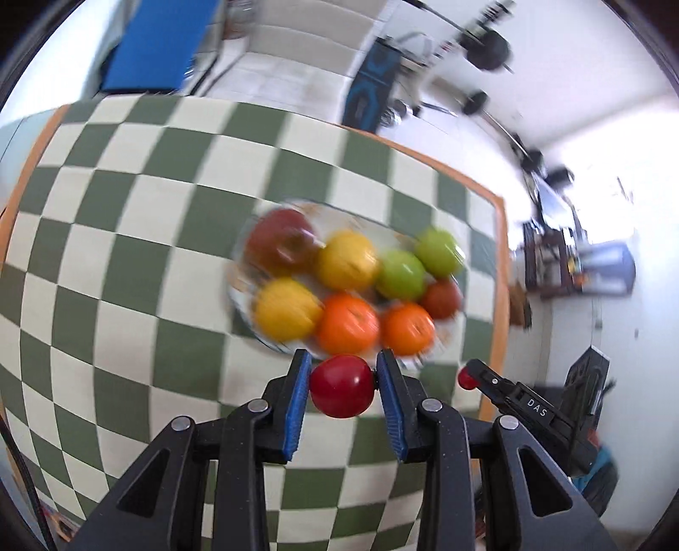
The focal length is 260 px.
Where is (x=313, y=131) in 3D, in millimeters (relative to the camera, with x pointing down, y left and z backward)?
(-210, 38, -302)

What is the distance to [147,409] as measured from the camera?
0.648 ft

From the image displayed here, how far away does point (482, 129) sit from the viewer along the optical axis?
5.690 feet

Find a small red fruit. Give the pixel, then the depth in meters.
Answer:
(342, 386), 0.110 meters

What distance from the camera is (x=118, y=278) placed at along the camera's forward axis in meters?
0.20

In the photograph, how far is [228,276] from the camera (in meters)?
0.25

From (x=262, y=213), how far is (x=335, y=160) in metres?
0.12

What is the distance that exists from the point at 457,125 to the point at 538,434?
211.0 centimetres

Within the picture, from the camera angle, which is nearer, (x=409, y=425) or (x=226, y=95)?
(x=409, y=425)

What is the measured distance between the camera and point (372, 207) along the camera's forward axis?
1.056ft

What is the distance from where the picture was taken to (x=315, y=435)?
0.27 m

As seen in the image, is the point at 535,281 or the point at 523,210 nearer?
the point at 535,281

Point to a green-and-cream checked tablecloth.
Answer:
(127, 263)

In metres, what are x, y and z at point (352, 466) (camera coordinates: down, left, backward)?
(0.228, -0.014, -0.277)

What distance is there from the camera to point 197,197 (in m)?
0.24

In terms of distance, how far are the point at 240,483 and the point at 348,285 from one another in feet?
0.67

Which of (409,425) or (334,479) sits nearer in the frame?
(409,425)

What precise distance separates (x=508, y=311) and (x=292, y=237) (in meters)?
0.41

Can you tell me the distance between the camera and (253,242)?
21.0 centimetres
